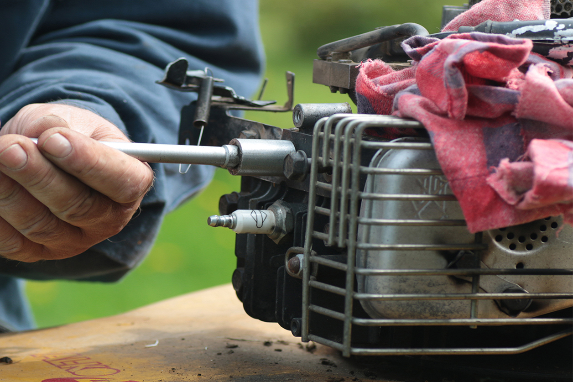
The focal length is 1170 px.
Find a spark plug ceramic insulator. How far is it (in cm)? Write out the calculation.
Position in the image: (257, 221)
Opposite edges: (208, 221), (293, 221)
Span in pixels = 293 - 208 = 85 px
True span ~ 4.1 cm
Distance = focal length * true span / span in pixels = 1170 * 4.1 / 85 = 56.4 cm
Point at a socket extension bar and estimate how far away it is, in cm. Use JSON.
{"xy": [158, 152], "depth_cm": 55.8}
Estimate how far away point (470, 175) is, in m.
0.498
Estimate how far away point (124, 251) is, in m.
0.742
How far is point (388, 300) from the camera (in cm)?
51.9
